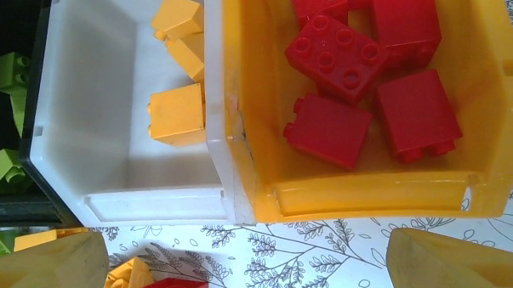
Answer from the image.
| tool tip to the white container at column 116, row 177 | 7 in |
